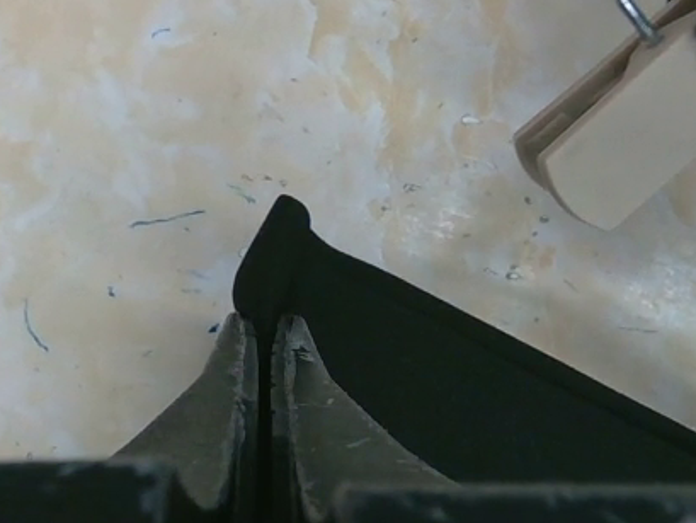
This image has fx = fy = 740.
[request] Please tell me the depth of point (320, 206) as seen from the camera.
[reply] About 23.7 centimeters
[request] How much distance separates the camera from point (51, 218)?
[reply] About 23.3 centimeters
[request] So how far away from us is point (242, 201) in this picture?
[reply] About 23.6 centimeters
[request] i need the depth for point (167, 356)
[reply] About 22.7 centimeters
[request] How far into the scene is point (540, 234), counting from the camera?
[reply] About 23.8 centimeters
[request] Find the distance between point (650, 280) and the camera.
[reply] About 23.7 centimeters
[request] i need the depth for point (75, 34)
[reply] About 24.5 centimeters
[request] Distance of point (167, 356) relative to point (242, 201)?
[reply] About 5.5 centimeters
